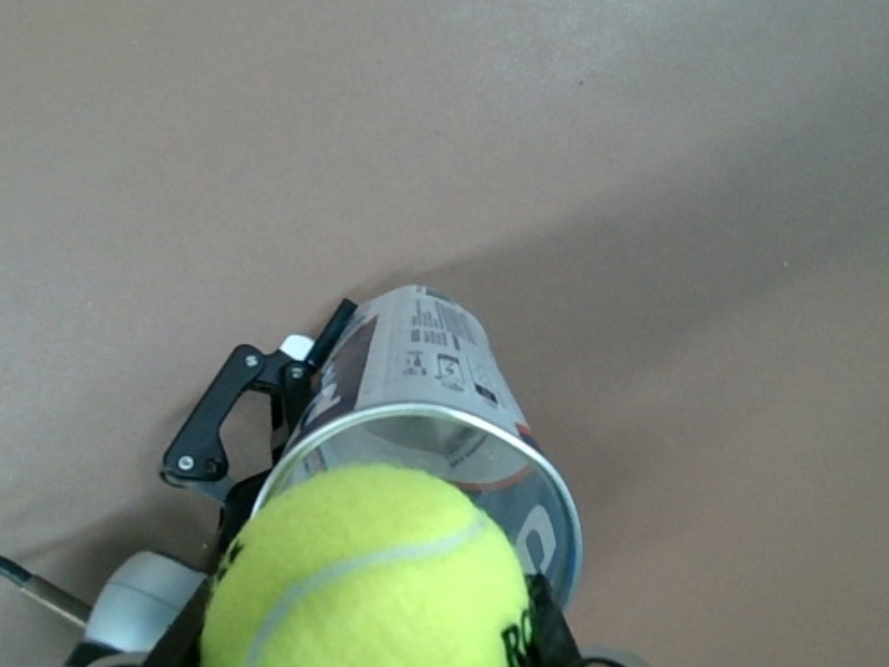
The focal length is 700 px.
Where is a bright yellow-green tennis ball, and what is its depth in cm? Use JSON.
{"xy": [366, 635], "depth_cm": 11.2}
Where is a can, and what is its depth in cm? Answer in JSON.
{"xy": [413, 392], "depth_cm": 17.3}
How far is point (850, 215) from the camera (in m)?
0.355
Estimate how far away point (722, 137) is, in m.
0.345
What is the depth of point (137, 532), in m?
0.371
